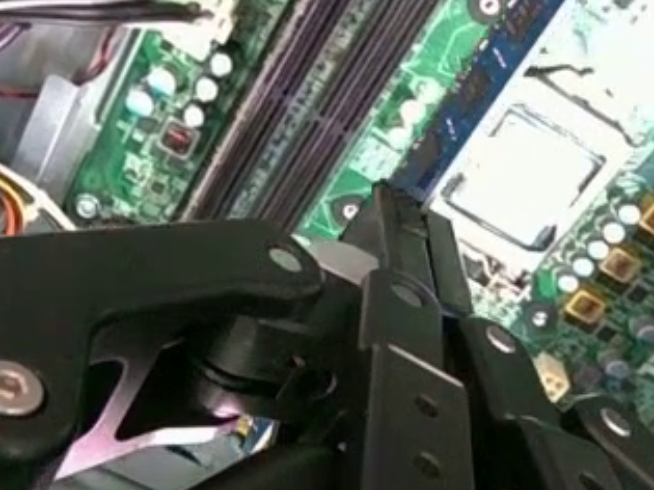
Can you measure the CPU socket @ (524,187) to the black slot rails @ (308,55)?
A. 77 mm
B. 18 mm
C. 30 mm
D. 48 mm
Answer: A. 77 mm
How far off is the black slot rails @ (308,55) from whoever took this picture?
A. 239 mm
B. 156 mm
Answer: A. 239 mm
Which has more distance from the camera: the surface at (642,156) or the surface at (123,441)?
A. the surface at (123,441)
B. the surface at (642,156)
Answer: B. the surface at (642,156)
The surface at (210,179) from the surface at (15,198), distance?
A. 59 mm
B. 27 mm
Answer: A. 59 mm
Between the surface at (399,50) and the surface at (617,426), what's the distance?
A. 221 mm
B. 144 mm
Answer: B. 144 mm
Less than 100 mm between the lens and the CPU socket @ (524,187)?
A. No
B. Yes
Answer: A. No
